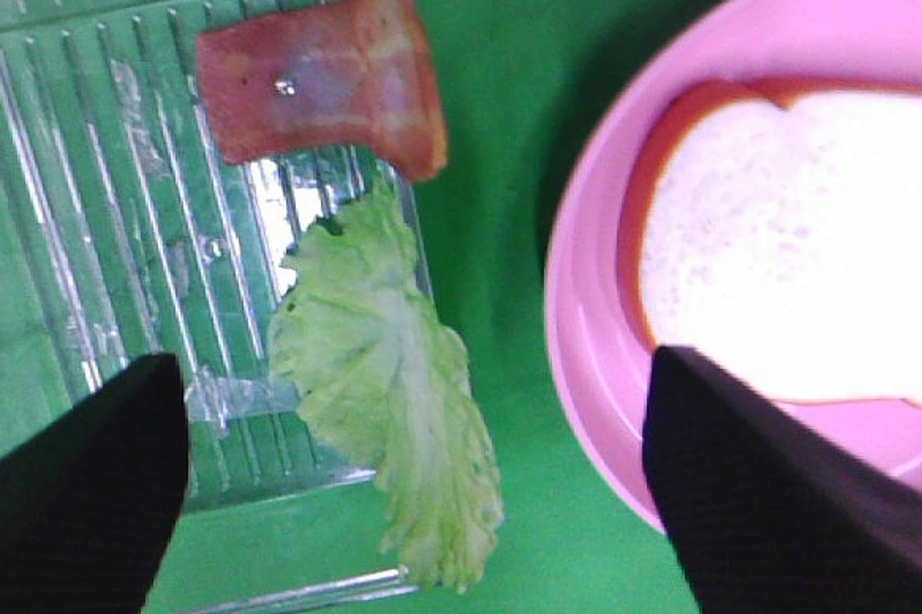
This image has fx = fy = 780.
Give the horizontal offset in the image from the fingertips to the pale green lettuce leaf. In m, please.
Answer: 0.009 m left
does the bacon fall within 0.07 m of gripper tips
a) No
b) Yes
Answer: a) No
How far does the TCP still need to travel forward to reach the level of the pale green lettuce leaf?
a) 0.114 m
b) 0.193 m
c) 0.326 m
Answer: a) 0.114 m
